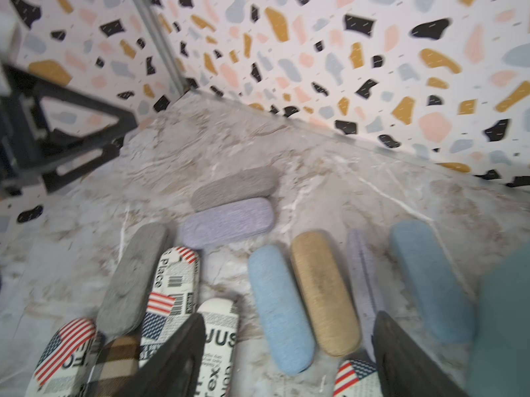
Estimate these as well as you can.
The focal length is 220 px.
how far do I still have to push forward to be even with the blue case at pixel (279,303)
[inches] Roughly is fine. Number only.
6
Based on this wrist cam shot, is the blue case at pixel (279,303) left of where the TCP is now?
yes
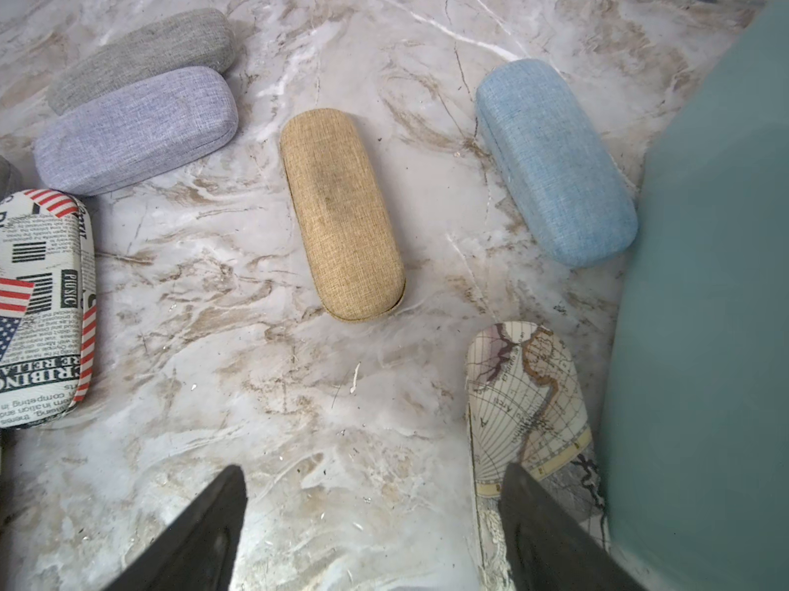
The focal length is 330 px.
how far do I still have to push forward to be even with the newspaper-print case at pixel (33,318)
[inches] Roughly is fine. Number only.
5
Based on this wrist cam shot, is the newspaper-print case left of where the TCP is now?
yes
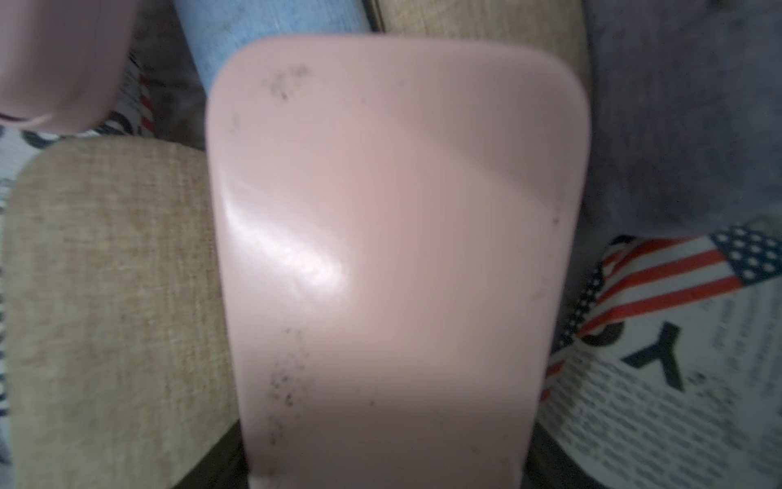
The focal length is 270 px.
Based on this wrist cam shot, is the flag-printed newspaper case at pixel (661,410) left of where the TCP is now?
no
